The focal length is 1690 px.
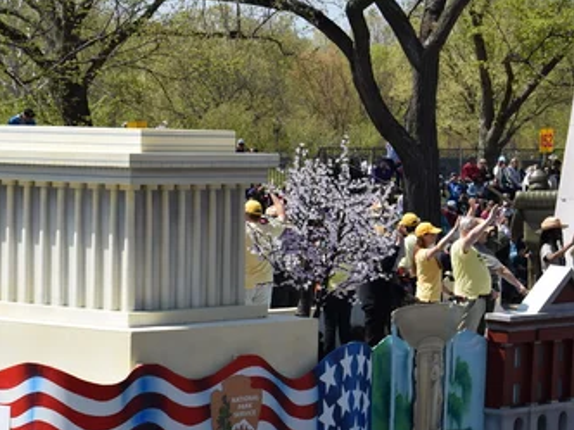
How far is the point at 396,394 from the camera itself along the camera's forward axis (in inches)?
498

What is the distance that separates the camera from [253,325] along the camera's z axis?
1168 cm

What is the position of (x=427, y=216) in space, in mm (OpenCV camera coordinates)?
(2406, 29, 28852)

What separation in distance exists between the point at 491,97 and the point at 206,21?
2053 centimetres

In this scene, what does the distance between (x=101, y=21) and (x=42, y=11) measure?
1.17m

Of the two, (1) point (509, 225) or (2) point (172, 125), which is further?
(2) point (172, 125)

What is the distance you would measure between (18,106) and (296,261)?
49.4ft

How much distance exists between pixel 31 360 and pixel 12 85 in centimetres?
2071

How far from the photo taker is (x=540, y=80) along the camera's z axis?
4473 cm

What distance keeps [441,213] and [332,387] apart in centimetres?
1825

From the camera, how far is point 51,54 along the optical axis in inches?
1093

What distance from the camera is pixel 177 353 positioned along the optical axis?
1115cm

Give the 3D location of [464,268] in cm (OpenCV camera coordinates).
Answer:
(165, 50, 1569)

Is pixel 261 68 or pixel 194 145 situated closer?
pixel 194 145

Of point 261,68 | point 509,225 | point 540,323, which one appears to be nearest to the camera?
point 540,323

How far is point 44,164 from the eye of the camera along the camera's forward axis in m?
11.4

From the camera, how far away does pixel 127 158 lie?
10.9m

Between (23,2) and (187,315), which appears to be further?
(23,2)

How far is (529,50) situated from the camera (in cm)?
4499

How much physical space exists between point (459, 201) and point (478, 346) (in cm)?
1990

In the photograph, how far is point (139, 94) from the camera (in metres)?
31.1

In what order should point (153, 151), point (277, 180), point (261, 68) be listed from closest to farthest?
point (153, 151)
point (277, 180)
point (261, 68)

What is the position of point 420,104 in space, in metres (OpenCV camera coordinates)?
(2.28, -1.88, 28.74)
